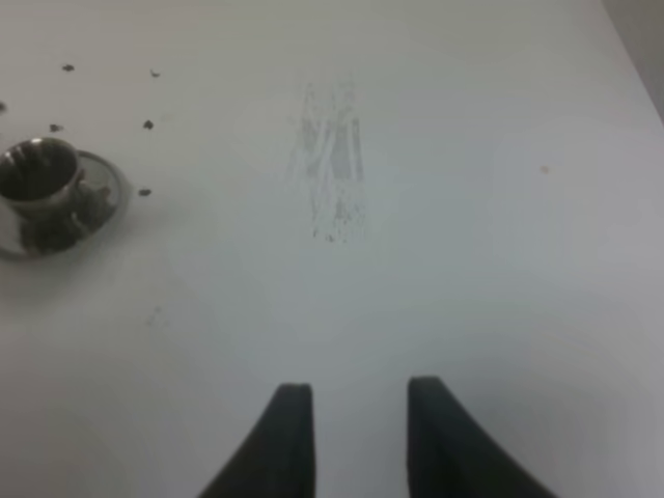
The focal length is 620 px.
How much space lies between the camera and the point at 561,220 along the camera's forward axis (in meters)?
0.44

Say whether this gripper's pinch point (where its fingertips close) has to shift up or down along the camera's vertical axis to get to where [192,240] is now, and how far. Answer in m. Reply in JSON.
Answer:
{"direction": "up", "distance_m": 0.040}

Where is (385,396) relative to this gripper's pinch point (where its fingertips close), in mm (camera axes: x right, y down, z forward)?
(28, 53, 244)

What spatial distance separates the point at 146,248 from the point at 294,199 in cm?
10.8

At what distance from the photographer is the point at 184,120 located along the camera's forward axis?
0.50m

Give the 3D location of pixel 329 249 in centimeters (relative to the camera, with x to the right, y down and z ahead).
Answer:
(0.0, -0.3, 42.6)

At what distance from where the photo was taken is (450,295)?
40.3 cm

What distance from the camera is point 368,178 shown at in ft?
1.52

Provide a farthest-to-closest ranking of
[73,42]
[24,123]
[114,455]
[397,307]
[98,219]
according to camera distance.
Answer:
[73,42]
[24,123]
[98,219]
[397,307]
[114,455]

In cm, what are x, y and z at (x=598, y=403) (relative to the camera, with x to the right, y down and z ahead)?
(4.7, 2.6, 11.1)

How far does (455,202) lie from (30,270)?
11.59 inches

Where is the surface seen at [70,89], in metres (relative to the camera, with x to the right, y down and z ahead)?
(-0.217, -0.137, 0.527)

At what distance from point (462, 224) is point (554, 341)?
3.99 inches

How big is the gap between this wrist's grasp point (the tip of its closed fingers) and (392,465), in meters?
0.24

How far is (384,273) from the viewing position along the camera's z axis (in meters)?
0.41

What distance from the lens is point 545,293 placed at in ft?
1.32

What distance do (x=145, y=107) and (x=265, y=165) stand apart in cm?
12.1

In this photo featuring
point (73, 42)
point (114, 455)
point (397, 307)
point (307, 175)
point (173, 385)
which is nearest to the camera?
point (114, 455)

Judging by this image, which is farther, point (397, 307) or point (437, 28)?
point (437, 28)

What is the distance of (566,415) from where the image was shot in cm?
35.6

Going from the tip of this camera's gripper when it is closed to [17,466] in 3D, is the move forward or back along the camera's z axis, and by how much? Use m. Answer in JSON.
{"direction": "back", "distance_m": 0.032}

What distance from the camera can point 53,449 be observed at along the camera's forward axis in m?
0.09

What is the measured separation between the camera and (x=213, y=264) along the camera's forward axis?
42.1 cm

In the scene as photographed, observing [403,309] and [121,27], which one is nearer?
[403,309]

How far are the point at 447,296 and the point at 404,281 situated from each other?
2.9 centimetres

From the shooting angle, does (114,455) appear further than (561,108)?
No

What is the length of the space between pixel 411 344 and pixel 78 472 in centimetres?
30.3
